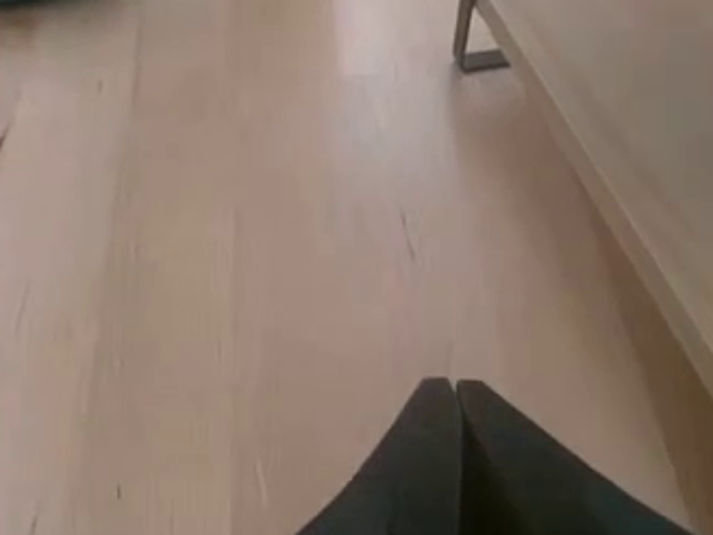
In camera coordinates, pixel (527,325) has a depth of 25.3 cm.
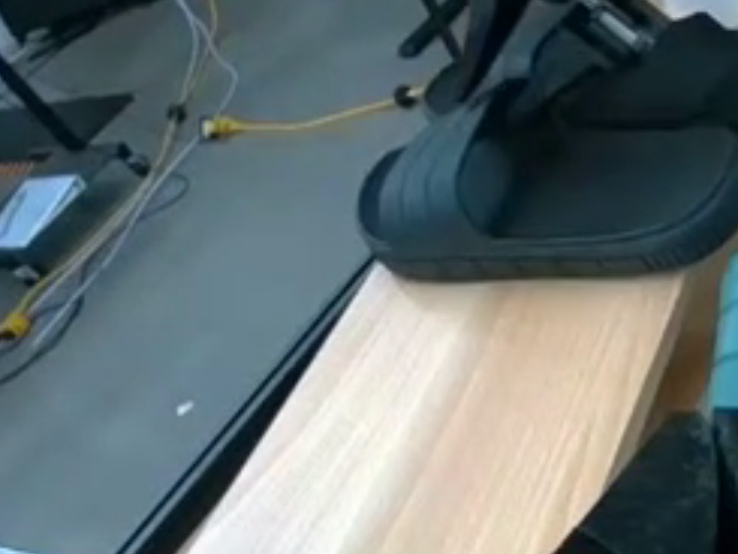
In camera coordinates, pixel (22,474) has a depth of 248.3 cm.
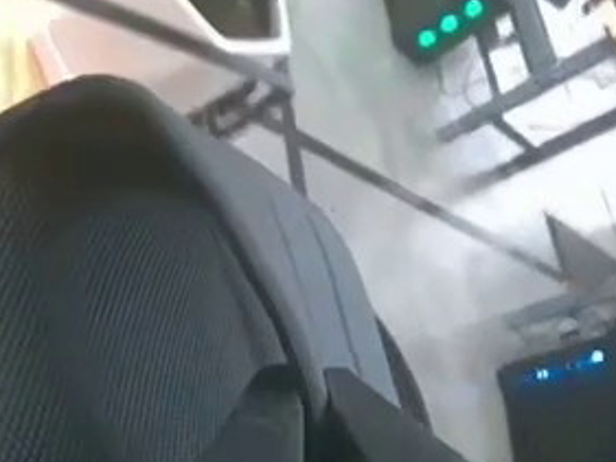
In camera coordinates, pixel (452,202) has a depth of 317.8 cm.
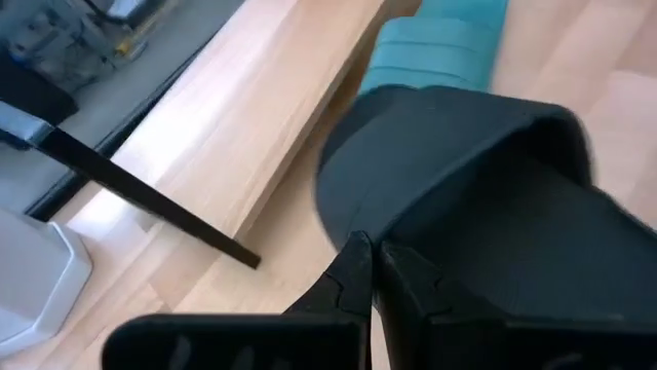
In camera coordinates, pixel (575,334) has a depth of 3.4 cm.
